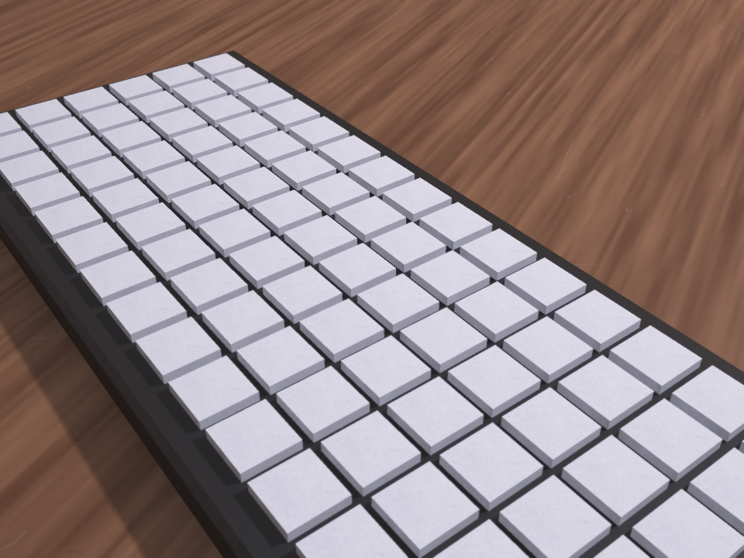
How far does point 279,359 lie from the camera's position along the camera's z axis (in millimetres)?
209

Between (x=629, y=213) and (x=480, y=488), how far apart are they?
15.0cm

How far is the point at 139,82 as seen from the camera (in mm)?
339

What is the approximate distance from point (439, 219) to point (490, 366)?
6.7 centimetres

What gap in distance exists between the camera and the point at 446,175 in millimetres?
314

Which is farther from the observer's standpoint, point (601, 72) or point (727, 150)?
point (601, 72)

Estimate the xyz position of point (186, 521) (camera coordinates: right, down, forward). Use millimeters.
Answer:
(-43, 56, 190)

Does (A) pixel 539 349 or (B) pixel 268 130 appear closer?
(A) pixel 539 349

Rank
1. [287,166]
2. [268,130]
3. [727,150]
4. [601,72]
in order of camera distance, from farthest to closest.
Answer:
[601,72]
[727,150]
[268,130]
[287,166]

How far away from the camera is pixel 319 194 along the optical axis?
270 mm

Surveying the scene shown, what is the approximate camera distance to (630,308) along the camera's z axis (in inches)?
9.03

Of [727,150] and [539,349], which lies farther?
[727,150]

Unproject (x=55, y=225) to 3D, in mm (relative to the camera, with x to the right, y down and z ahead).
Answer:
(-98, -17, 256)

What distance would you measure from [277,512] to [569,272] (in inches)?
4.56

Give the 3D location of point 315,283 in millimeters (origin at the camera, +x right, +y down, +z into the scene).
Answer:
(-16, 1, 233)

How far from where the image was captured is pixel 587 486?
177 millimetres

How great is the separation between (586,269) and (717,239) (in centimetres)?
5.0

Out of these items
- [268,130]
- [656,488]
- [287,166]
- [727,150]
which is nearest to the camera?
[656,488]

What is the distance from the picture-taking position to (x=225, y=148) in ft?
0.98

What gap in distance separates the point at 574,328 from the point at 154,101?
0.632 feet

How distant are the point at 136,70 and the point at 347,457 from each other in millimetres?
270

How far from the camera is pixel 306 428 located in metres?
0.19

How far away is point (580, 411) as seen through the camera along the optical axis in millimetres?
195
